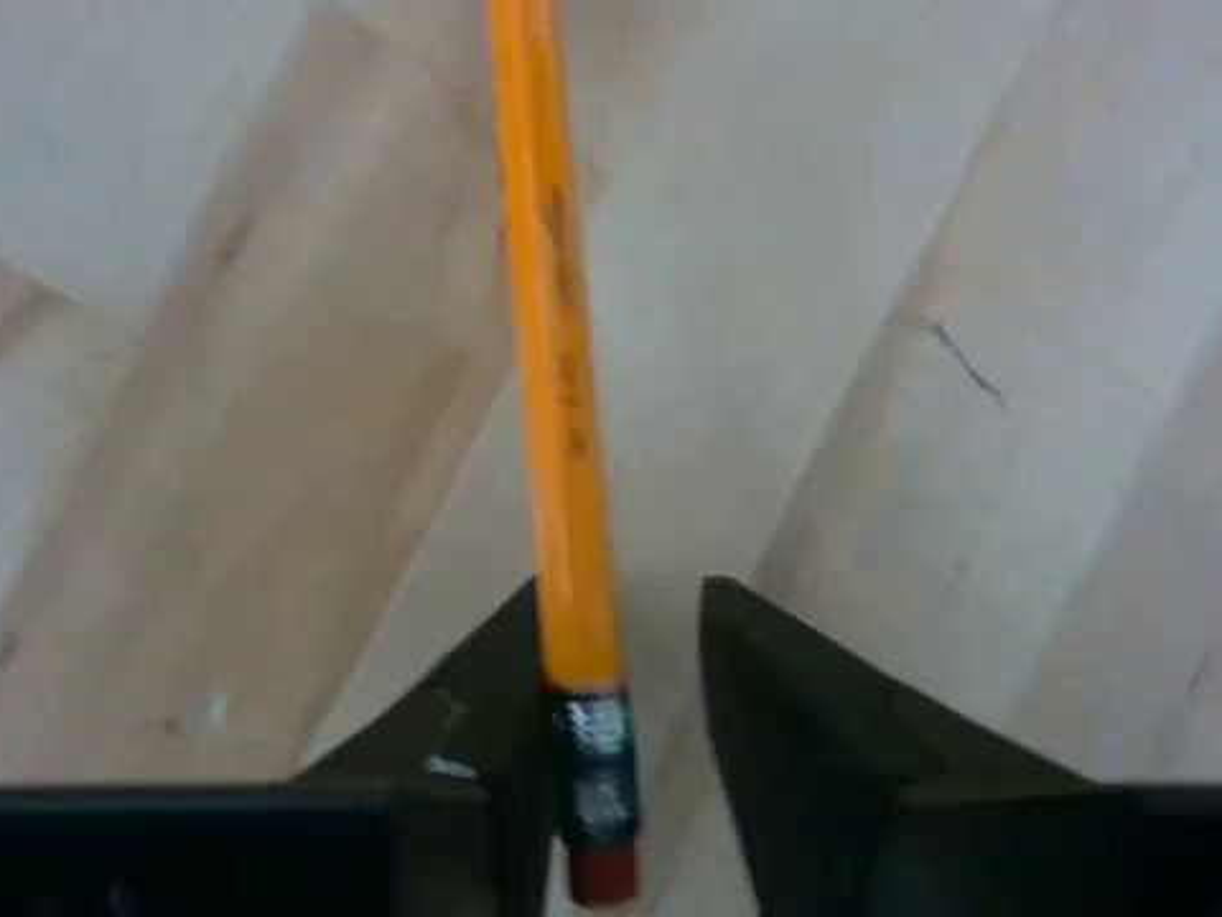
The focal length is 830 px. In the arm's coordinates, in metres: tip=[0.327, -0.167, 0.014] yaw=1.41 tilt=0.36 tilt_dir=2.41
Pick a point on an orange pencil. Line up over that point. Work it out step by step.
Orange pencil: at (584, 666)
Spot straight below the gripper: (622, 600)
Offset right in the image ≈ -0.013 m
Offset up in the image ≈ 0.002 m
Image right, in the arm's axes = (cos(yaw), sin(yaw)) = (cos(1.41), sin(1.41)) = (0.160, 0.987)
Image up, in the arm's axes = (-sin(yaw), cos(yaw)) = (-0.987, 0.160)
Move = offset right · image right + offset up · image up = -0.013 · (0.160, 0.987) + 0.002 · (-0.987, 0.160) = (-0.004, -0.013) m
Goal = tip + move = (0.327, -0.167) + (-0.004, -0.013) = (0.323, -0.180) m
Distance to move = √((-0.004)² + (-0.013)²) = 0.014 m
Lined up to begin with (within 0.02 m)? 0.014 < 0.02, so yes
